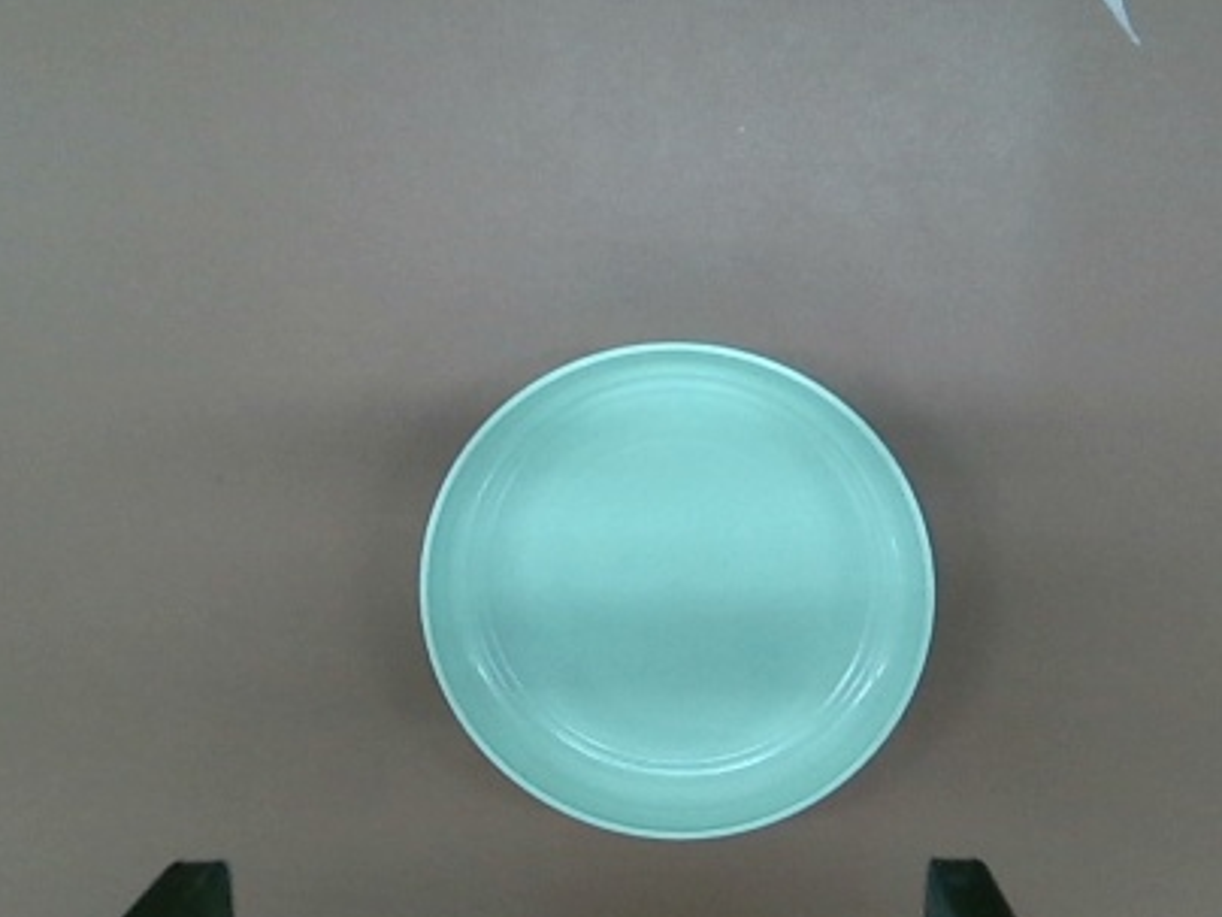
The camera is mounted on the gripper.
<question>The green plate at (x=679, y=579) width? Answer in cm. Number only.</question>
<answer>19.9</answer>
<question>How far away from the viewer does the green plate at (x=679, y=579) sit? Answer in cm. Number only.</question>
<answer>47.6</answer>
